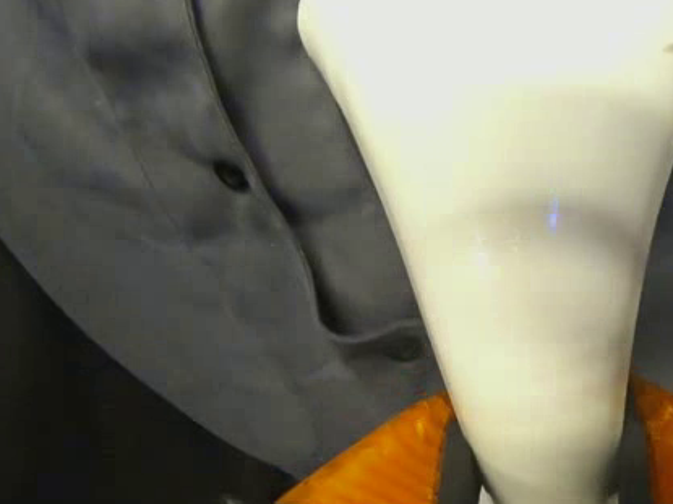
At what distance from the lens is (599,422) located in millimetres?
104

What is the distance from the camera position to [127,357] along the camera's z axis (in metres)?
0.35

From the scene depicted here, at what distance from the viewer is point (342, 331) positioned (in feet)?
0.79

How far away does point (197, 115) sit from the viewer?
0.19 metres

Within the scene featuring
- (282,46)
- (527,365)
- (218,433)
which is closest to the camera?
(527,365)

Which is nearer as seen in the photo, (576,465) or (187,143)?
(576,465)

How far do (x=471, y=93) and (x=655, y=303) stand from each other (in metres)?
0.14

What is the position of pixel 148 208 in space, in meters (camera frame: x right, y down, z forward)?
(-0.090, -0.019, 0.239)

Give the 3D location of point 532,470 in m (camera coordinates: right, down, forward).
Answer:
(0.039, 0.060, 0.108)

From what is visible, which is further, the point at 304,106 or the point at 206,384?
the point at 206,384

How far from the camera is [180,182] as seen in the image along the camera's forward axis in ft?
0.72

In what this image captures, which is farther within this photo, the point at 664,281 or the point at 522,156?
the point at 664,281

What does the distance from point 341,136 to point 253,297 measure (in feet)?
0.37

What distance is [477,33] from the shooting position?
0.09 m

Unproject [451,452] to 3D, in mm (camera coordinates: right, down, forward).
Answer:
(22, 53, 113)

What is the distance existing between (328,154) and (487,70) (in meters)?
0.10

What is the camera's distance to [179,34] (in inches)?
6.45

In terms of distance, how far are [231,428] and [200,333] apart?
4.75 inches

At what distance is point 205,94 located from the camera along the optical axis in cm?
17.8

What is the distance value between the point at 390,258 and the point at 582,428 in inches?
4.66

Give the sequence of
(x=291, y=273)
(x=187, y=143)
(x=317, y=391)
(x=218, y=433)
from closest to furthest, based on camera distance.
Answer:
(x=187, y=143)
(x=291, y=273)
(x=317, y=391)
(x=218, y=433)

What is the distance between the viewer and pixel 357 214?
19.9cm

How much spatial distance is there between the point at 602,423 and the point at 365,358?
161 millimetres
